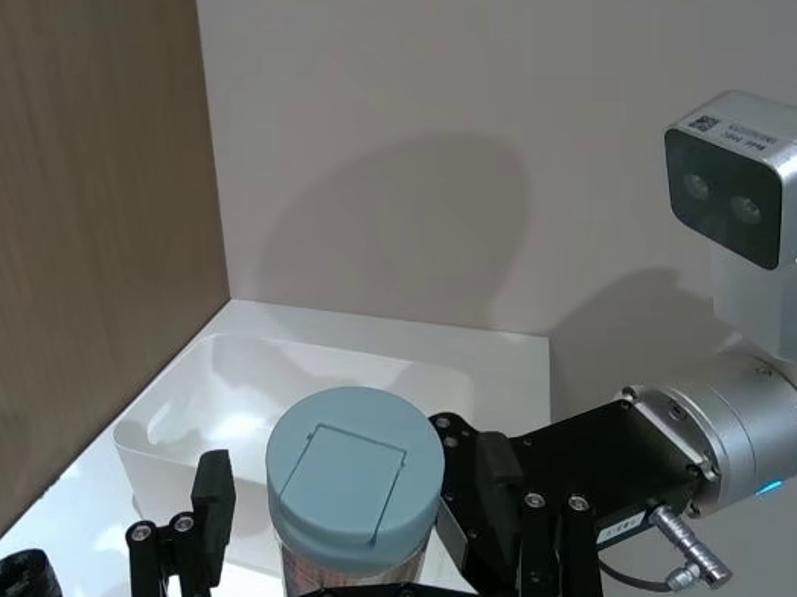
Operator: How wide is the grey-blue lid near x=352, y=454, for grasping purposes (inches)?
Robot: 1.9 inches
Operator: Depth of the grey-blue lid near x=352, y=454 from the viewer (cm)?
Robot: 16.7 centimetres
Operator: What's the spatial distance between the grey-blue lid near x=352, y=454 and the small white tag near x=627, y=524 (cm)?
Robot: 12.3 centimetres
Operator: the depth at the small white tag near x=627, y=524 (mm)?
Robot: 219 millimetres
